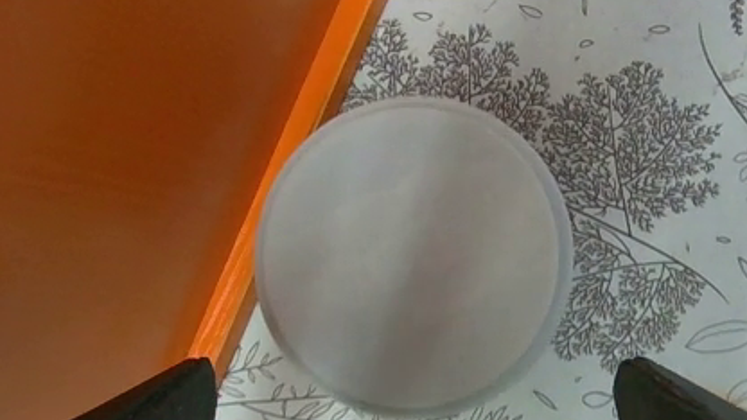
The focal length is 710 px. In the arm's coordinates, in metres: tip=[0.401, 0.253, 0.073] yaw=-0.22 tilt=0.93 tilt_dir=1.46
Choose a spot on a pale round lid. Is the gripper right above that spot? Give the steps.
Pale round lid: at (415, 237)
Where the gripper would land: (416, 374)
Offset right in the picture ≈ 0.001 m
Offset up in the picture ≈ 0.028 m
Picture right, in the arm's axes = (cos(yaw), sin(yaw)) = (cos(-0.22), sin(-0.22)) = (0.976, -0.218)
Picture up, in the arm's axes = (-sin(yaw), cos(yaw)) = (0.218, 0.976)
Move = offset right × picture right + offset up × picture up = 0.001 × (0.976, -0.218) + 0.028 × (0.218, 0.976) = (0.007, 0.027) m
Target = tip + move = (0.401, 0.253) + (0.007, 0.027) = (0.408, 0.280) m
Length of the move = √(0.007² + 0.027²) = 0.028 m
Lined up (within 0.02 m)? 0.028 ≥ 0.02, so no
